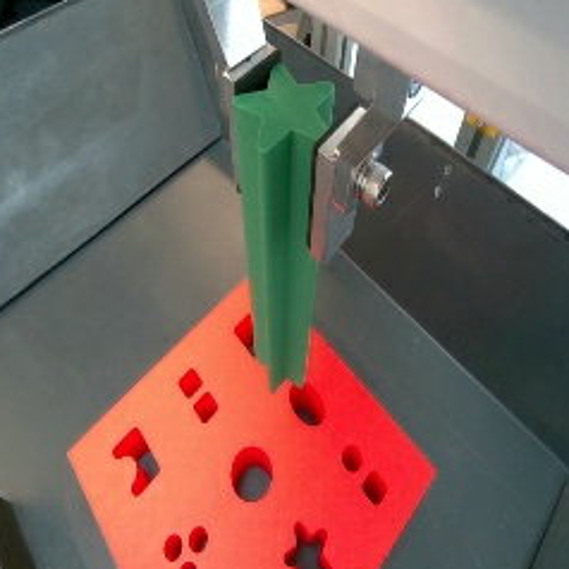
between the point at (175, 543) and the point at (352, 304) which is further from camera
Answer: The point at (352, 304).
need distance the point at (390, 254) to the point at (29, 450)
Use mm.
Answer: 422 mm.
How far off is the point at (333, 472) from whoever took this picture in mm?
Answer: 324 mm.
the depth at the point at (142, 534) in mm?
Answer: 298 mm.
distance from camera to the point at (29, 450) in mm?
Answer: 371 mm.
